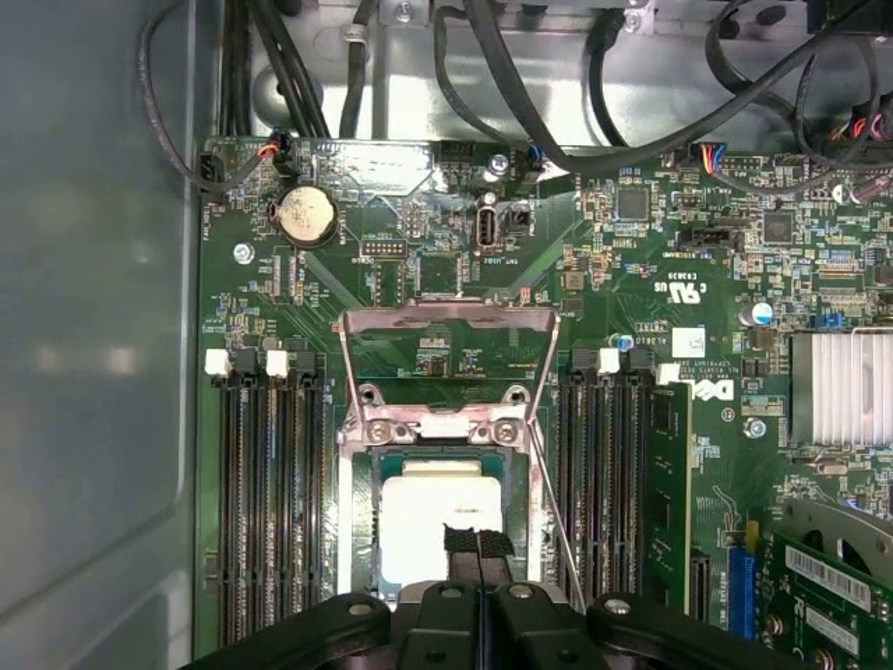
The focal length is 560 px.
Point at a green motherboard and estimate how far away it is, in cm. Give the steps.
Position in the image: (472, 286)
Opposite edges: (198, 397), (790, 397)
Apparent span = 790 − 198 = 592 px
Actual span ≈ 22.5 cm
Distance = focal length × actual span / apparent span = 560 × 22.5 / 592 = 21.3 cm
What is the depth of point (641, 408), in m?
0.21
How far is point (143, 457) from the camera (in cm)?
17.0
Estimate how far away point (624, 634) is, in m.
0.10
